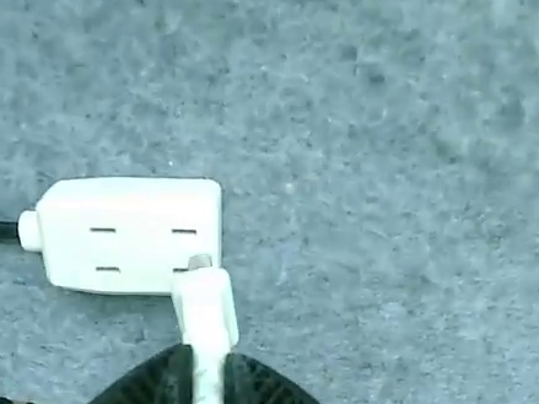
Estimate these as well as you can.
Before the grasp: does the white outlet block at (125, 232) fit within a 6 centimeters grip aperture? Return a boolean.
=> true
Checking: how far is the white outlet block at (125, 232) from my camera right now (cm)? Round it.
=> I'd estimate 15 centimeters.
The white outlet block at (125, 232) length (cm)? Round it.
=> It comes to about 6 centimeters.
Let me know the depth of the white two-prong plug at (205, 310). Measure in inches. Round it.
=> Roughly 6 inches from the viewpoint.
